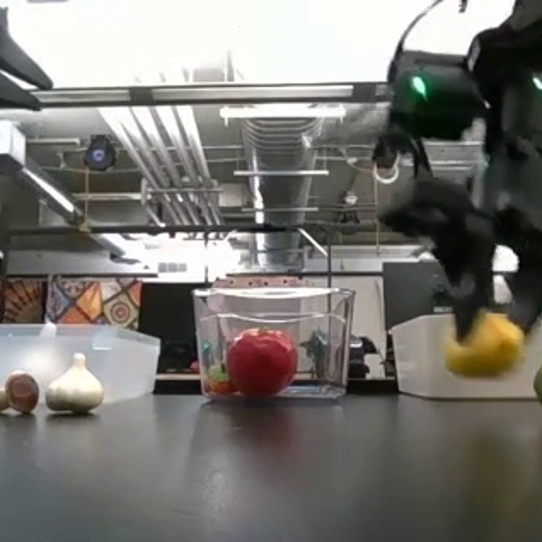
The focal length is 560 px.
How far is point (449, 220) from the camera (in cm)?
39.0
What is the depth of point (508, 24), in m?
0.40
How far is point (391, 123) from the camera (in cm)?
43.5
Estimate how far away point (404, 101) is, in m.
0.42
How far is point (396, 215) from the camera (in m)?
0.39
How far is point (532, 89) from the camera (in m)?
0.40
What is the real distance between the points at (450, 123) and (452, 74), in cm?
3.6
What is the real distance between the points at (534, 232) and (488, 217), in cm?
4.2
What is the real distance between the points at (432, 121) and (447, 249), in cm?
10.1
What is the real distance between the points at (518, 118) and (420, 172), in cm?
9.8
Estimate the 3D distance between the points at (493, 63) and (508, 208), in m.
0.12
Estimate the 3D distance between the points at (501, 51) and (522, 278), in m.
0.17
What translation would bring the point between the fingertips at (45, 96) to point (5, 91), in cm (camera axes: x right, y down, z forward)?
-3.7, -0.2, -0.8
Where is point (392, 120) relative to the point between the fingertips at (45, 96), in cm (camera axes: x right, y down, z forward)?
32.5, 7.4, -14.5
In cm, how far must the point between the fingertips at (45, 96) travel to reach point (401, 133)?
36.9
